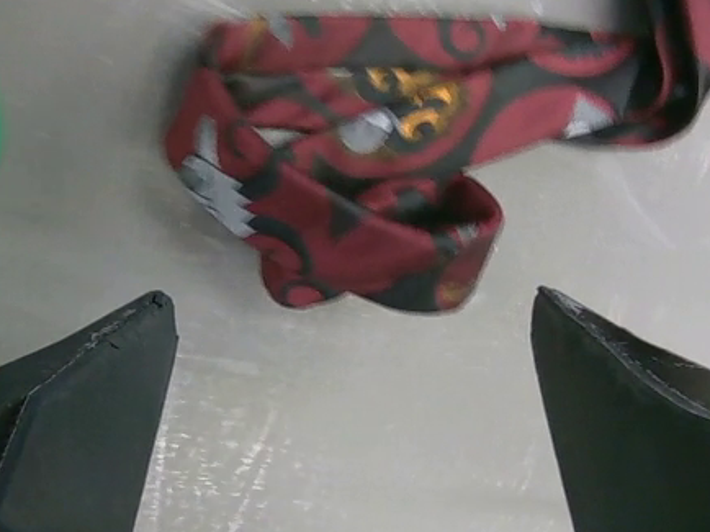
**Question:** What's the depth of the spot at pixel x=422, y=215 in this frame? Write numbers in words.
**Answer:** twenty centimetres

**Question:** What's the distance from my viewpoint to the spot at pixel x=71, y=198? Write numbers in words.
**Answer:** nineteen centimetres

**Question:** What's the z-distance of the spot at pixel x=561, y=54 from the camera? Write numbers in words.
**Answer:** twenty-four centimetres

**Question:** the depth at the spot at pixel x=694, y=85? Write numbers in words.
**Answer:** twenty-four centimetres

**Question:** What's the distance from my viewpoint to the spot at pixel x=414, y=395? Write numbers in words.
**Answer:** twenty-five centimetres

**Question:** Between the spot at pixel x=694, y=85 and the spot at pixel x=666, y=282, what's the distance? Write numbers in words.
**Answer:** nine centimetres

